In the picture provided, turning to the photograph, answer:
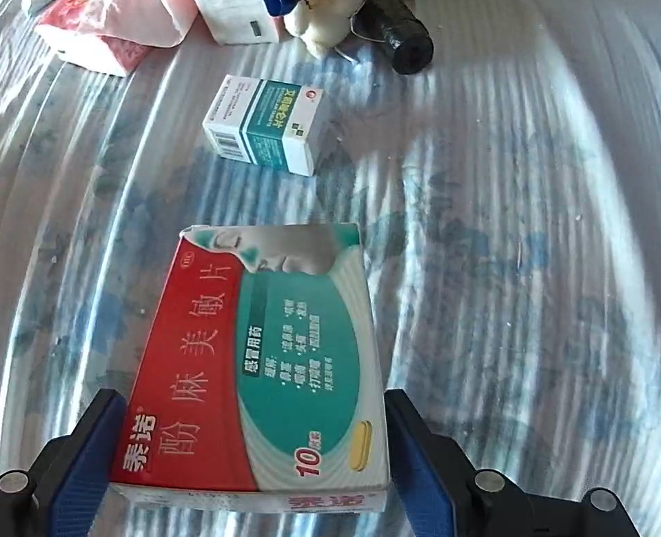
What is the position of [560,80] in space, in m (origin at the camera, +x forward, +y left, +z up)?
(0.197, -0.134, 0.103)

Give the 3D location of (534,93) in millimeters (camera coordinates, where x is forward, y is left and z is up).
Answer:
(198, -114, 93)

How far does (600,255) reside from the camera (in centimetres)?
17.1

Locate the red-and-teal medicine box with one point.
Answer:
(261, 364)

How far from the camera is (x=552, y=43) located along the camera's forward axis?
20.4 centimetres

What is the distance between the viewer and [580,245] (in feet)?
0.569

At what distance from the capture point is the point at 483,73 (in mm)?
205

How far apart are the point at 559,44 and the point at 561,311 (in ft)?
0.537

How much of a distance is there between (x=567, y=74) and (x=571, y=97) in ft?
0.052

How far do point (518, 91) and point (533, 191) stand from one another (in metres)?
0.060

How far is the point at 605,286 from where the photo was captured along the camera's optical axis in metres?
0.167

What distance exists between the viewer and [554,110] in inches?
7.61

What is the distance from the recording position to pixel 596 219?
0.176m

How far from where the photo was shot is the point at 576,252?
0.173 meters
